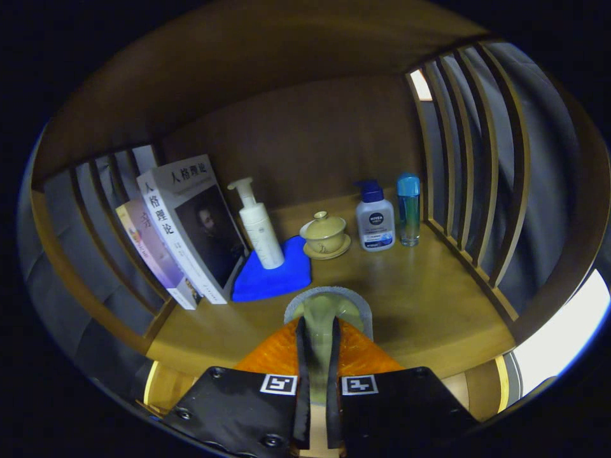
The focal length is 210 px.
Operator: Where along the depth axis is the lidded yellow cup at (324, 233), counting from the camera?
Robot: Approximately 33.3 centimeters
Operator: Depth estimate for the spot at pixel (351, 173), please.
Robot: Approximately 37.2 centimeters
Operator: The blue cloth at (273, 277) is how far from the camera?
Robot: Approximately 31.8 centimeters
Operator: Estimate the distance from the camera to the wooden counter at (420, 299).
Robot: Approximately 22.2 centimeters
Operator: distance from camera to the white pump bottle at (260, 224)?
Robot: Approximately 32.6 centimeters
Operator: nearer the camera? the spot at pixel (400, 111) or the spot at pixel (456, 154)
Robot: The spot at pixel (456, 154)
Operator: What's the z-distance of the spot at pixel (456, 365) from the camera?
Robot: Approximately 11.8 centimeters
